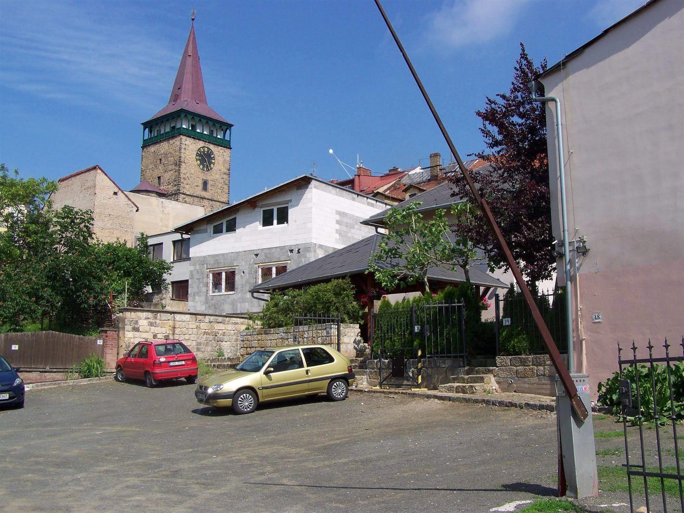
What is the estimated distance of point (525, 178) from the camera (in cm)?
1664

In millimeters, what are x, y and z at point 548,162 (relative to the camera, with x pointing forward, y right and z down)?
(15477, 4865, -2215)

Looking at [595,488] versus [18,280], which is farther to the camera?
[18,280]

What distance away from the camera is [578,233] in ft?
47.4

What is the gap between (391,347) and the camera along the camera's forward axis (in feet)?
56.9

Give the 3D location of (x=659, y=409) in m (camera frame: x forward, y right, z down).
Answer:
(10.80, 5.22, 2.51)

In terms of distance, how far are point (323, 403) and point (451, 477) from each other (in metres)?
7.85

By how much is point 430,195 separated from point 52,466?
72.3 feet

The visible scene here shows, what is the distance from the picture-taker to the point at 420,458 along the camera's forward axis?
30.4ft

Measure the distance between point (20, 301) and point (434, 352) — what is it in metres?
21.1

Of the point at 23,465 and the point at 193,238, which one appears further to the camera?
the point at 193,238

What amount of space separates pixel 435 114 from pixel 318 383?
10.2m

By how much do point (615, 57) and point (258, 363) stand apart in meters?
10.5

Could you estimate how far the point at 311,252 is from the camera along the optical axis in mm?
32094

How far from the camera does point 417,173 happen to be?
53562mm

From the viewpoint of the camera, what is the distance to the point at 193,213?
193 feet

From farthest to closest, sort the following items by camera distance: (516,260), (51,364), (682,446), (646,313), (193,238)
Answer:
(193,238) → (51,364) → (516,260) → (646,313) → (682,446)

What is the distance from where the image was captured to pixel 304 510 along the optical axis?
6977 millimetres

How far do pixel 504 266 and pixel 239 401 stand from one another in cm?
992

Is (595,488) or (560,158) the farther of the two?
(560,158)

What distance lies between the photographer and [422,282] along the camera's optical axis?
21719 millimetres

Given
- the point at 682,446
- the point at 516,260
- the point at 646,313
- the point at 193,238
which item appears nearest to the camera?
the point at 682,446

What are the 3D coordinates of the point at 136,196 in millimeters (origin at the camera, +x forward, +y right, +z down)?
(55500, -17389, -5026)
